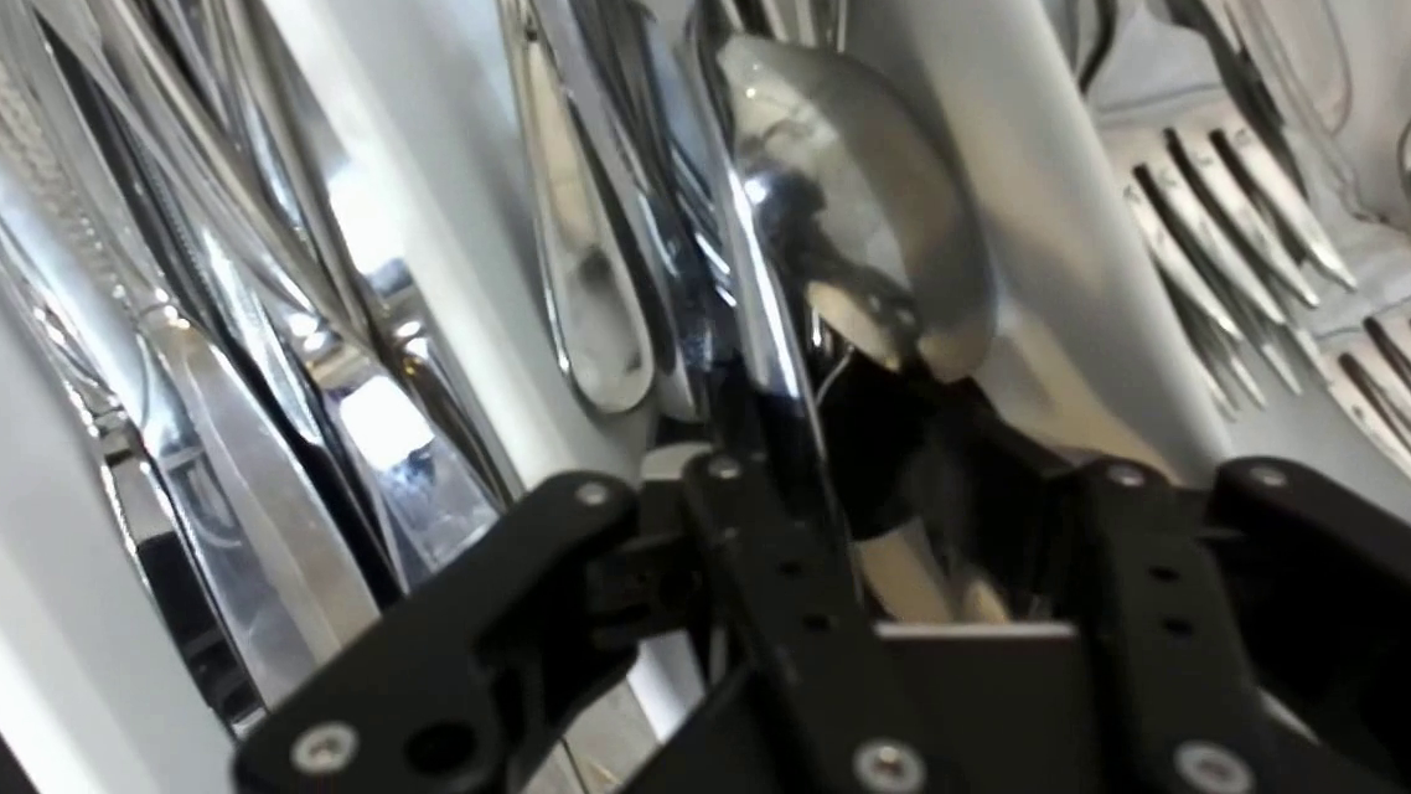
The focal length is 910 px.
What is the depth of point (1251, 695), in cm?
7.6
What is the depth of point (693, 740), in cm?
8.3
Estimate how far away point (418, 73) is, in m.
0.154
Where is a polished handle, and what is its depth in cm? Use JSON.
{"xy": [759, 298], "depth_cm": 14.5}
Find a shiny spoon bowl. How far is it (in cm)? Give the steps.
Pixel: (863, 197)
Opposite edges: (761, 39), (953, 379)
Size in pixels = √((953 - 761)² + (379 - 39)²) = 390 px
Actual size ≈ 6.4 cm
Depth = focal length × actual size / size in pixels = 910 × 6.4 / 390 = 14.9 cm
